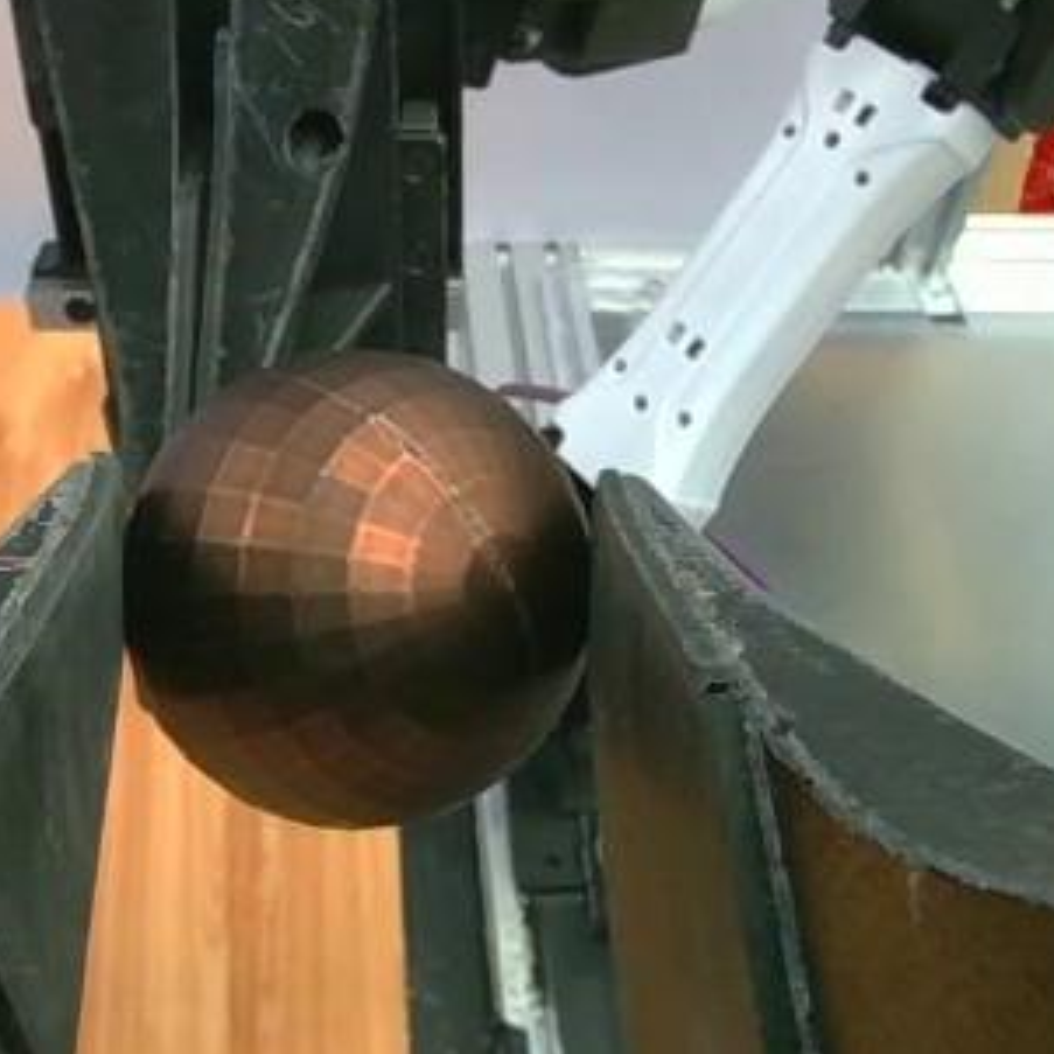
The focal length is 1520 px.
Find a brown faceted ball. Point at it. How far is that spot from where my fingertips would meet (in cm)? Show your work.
Where the fingertips would meet: at (359, 503), depth ≈ 14.9 cm
Brown faceted ball: at (362, 548), depth ≈ 13.3 cm
Forward = object depth - fingertip depth = 13.3 - 14.9 = -1.6 cm
Right of the fingertips ≈ 0.0 cm
Down from the fingertips ≈ 0.2 cm
Total distance = √(forward² + right² + down²) = √((-1.6)² + 0.0² + 0.2²) = 1.6 cm
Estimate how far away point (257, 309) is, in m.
0.220
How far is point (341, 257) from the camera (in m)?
0.249
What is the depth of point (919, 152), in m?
0.525
